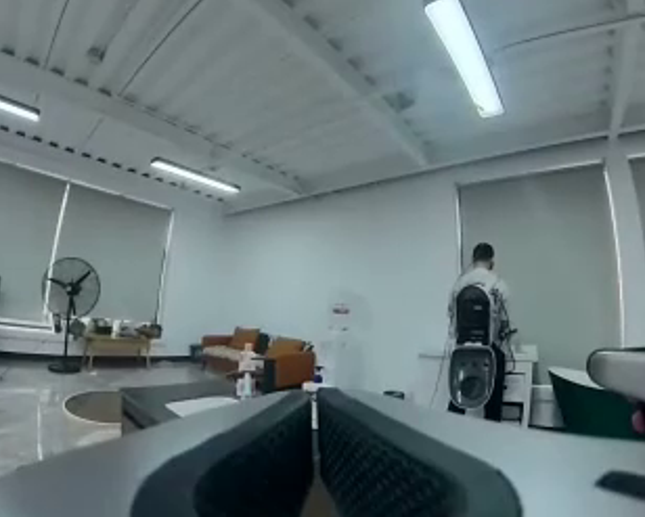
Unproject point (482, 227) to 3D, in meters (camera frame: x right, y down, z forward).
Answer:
(1.638, -0.299, 3.043)

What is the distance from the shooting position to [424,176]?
11.241 feet

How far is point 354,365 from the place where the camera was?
357.5 cm

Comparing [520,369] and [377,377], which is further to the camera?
[377,377]

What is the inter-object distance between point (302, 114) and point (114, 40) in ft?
5.460

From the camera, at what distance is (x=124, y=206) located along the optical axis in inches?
165.69

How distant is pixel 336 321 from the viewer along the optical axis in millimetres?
3540

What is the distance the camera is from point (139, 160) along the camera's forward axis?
3.768m

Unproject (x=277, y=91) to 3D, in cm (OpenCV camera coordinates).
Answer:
(-36.2, -136.7, 234.6)

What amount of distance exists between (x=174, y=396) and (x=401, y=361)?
2.665 meters

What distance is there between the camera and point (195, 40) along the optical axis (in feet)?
5.793

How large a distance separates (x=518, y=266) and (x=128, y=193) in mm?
5066

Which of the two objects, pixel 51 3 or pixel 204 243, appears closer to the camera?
pixel 51 3

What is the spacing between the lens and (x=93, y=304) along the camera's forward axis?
3309mm

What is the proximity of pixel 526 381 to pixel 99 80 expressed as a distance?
4.241 metres

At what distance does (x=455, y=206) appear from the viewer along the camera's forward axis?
3191 millimetres

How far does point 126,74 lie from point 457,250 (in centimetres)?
347.1

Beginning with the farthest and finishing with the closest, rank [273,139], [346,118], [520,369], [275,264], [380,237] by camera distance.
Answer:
[275,264] → [380,237] → [273,139] → [346,118] → [520,369]

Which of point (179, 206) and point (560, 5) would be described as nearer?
point (560, 5)

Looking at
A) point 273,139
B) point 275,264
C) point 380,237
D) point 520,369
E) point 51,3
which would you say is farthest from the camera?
point 275,264

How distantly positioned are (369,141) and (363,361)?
2428mm

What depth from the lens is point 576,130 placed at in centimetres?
228.4

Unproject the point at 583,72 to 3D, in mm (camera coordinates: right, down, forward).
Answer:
(1959, -1325, 1733)
